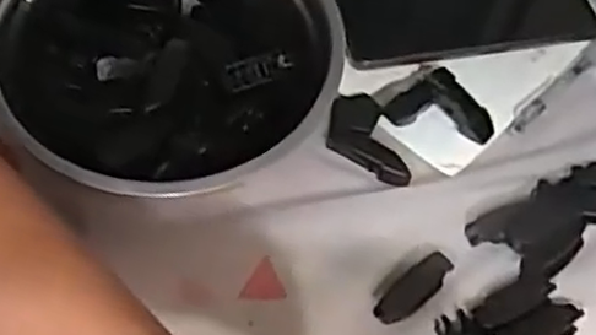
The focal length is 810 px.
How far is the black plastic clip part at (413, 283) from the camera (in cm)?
44.4
